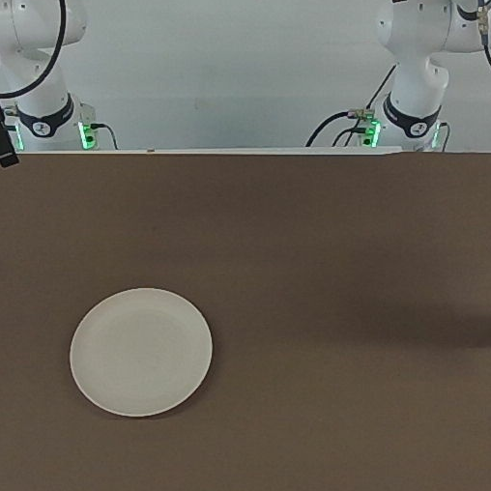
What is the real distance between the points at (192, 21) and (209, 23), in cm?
4.7
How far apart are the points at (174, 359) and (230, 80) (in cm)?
115.5
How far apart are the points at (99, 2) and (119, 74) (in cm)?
24.0
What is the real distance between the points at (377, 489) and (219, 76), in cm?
136.6
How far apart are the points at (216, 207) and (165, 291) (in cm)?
22.7
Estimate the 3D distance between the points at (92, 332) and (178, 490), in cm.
29.3
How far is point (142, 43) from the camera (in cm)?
173.2
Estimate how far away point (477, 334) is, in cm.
100.0
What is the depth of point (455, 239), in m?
1.12
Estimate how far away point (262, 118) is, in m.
1.98
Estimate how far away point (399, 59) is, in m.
1.20
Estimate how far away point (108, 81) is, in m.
1.83
